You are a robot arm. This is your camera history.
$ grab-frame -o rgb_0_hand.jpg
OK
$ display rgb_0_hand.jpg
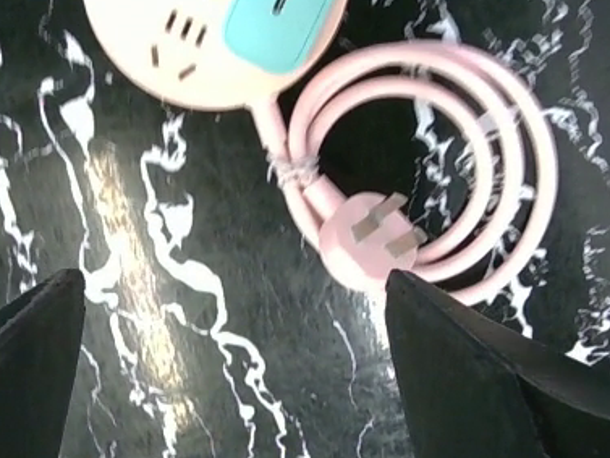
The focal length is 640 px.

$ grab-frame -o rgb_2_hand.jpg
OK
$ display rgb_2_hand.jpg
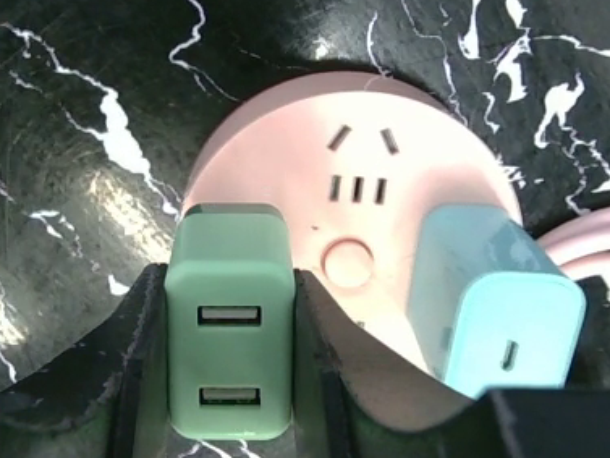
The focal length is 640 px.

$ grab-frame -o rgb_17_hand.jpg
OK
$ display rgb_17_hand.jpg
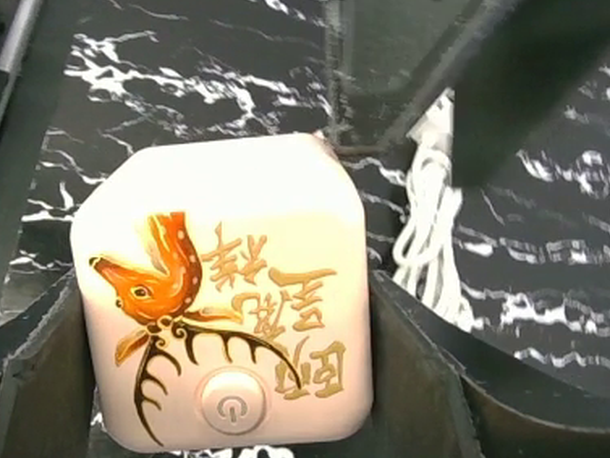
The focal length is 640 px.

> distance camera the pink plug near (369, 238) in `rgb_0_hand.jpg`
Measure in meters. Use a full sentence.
Looking through the camera, the pink plug near (369, 238) in `rgb_0_hand.jpg` is about 0.250 m away.
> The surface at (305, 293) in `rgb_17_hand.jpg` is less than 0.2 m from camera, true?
yes
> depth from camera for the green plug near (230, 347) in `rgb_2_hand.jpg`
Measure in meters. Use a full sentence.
From the look of it, the green plug near (230, 347) in `rgb_2_hand.jpg` is 0.122 m from the camera.
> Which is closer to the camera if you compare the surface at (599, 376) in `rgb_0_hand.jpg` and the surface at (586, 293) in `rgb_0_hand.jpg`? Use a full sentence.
In the comparison between the surface at (599, 376) in `rgb_0_hand.jpg` and the surface at (586, 293) in `rgb_0_hand.jpg`, the closer to the camera is the surface at (599, 376) in `rgb_0_hand.jpg`.
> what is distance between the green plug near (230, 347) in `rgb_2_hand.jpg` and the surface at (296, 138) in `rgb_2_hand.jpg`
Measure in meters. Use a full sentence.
Going straight from the green plug near (230, 347) in `rgb_2_hand.jpg` to the surface at (296, 138) in `rgb_2_hand.jpg` covers 0.069 m.
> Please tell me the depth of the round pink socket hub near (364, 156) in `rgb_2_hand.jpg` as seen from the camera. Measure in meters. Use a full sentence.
In camera coordinates, the round pink socket hub near (364, 156) in `rgb_2_hand.jpg` has a depth of 0.175 m.
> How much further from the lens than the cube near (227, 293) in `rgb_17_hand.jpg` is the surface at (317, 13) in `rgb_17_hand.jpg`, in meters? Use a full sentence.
The range offset of the surface at (317, 13) in `rgb_17_hand.jpg` beyond the cube near (227, 293) in `rgb_17_hand.jpg` is 0.509 m.
